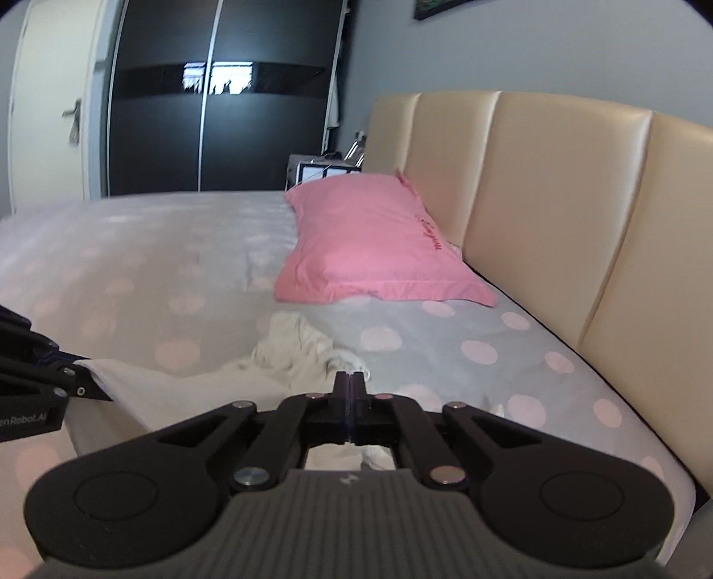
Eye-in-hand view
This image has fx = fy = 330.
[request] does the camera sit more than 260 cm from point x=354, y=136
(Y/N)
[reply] N
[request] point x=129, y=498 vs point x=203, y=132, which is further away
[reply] point x=203, y=132
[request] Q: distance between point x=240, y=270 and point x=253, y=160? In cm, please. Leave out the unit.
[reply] 185.0
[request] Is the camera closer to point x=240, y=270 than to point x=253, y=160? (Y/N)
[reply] Y
